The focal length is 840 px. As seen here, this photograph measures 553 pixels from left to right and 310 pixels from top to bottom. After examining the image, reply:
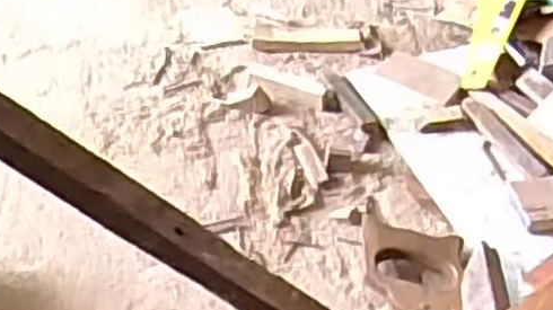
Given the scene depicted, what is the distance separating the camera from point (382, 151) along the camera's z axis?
3.092 feet

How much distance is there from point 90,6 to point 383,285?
63.5 cm

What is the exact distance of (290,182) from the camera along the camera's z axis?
2.968 feet

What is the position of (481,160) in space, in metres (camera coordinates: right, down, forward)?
(0.222, 0.006, 0.918)

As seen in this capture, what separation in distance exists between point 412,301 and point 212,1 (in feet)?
1.890

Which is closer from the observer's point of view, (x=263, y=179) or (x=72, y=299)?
(x=72, y=299)

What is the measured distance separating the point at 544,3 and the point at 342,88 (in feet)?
0.867

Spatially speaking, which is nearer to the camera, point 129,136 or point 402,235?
point 402,235

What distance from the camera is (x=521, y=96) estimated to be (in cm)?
94.1

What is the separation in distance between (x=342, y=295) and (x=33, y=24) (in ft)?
2.027

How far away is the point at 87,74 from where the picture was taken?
3.497ft

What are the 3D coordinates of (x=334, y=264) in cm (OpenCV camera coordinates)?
(5.7, 10.7, 83.3)

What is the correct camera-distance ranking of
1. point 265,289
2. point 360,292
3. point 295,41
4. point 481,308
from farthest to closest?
point 295,41
point 360,292
point 481,308
point 265,289

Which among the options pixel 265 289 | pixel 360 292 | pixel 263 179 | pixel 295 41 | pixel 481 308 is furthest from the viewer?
pixel 295 41

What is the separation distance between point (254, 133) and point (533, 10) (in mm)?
370

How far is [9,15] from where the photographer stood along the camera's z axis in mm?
1167

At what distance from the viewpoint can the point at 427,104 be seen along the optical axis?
97.3cm

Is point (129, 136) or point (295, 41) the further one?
point (295, 41)

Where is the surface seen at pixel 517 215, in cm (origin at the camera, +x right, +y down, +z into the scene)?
(23.9, 6.0, 84.5)

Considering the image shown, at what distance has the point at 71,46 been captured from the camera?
3.668 feet

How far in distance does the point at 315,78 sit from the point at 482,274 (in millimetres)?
432

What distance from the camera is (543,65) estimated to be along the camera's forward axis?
968 mm

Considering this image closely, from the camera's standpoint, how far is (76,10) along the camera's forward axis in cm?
117.6
